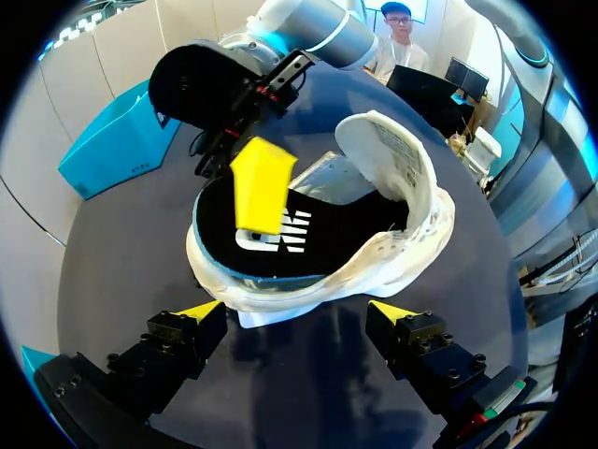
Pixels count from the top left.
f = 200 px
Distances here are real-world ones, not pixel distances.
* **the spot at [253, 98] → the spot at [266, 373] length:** 23.6 centimetres.
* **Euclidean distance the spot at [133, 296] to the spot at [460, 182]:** 58.2 centimetres.
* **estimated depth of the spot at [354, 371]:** 15.7 centimetres.
